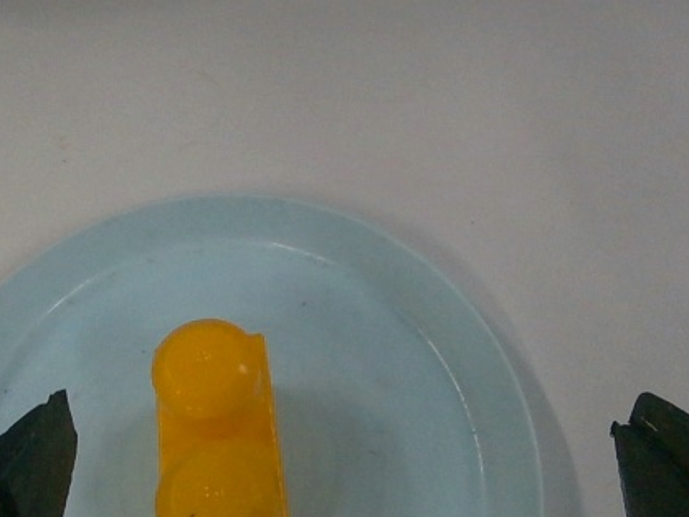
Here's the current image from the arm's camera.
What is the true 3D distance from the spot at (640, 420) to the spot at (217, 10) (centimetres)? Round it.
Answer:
30
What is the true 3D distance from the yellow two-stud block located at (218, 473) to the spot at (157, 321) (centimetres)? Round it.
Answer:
9
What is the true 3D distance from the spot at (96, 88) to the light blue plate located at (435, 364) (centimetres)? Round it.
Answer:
20
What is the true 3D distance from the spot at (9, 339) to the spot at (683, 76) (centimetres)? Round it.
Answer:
30
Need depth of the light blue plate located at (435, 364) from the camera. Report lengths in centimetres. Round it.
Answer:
22
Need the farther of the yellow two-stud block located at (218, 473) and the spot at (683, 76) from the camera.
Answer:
spot at (683, 76)
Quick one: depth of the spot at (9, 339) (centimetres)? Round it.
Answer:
21
